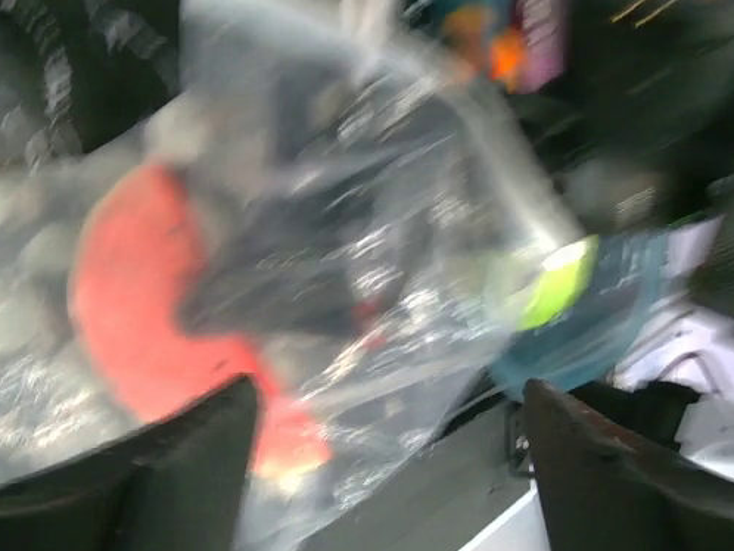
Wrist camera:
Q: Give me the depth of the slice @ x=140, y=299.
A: The slice @ x=140, y=299 sits 24.2 centimetres from the camera.
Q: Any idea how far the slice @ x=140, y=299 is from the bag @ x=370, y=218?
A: The segment joining the slice @ x=140, y=299 and the bag @ x=370, y=218 has a length of 10.8 centimetres.
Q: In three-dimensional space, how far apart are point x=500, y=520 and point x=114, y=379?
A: Straight-line distance, point x=500, y=520 to point x=114, y=379: 41.0 centimetres.
